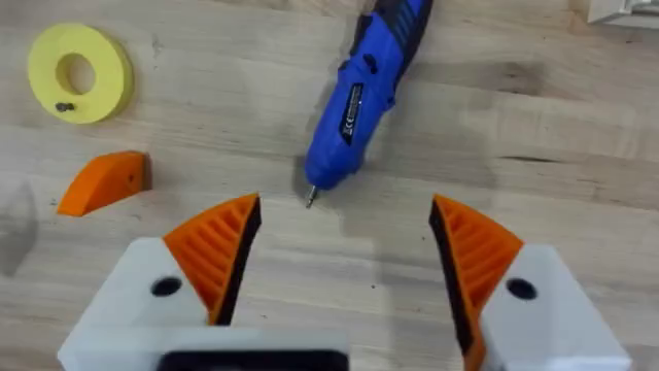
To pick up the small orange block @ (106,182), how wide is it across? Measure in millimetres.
41 mm
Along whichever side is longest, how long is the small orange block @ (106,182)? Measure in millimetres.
88 mm
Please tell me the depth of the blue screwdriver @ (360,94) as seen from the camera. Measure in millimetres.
312 mm
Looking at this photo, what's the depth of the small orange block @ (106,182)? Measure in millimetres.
314 mm
